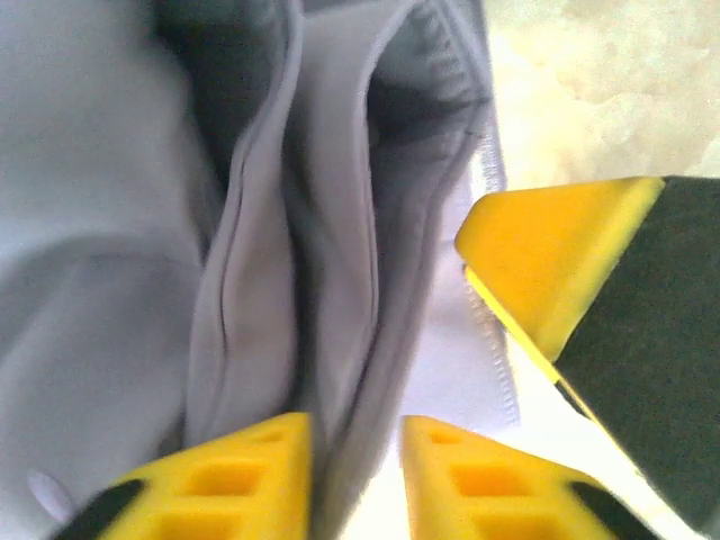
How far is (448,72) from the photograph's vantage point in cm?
12.2

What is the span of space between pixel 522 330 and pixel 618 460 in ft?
0.795

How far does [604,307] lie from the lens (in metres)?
0.073

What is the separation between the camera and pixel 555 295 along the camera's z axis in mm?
77

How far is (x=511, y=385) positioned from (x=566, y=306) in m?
0.165

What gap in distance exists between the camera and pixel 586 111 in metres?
0.194

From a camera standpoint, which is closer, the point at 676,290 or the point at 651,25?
the point at 676,290

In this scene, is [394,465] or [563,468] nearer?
[563,468]

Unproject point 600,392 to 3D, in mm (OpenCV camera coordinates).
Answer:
(40, 19, 72)

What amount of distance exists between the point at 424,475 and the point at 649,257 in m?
0.050

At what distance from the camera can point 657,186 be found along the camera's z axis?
71mm

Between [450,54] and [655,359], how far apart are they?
92 mm

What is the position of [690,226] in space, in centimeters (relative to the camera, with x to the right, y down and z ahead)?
(5.3, -0.7, 6.9)

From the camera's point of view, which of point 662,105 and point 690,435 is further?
point 662,105

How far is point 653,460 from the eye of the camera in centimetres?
6.7

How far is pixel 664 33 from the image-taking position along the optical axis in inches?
7.57

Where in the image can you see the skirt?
[113,225]

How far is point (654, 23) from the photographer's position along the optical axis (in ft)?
0.623
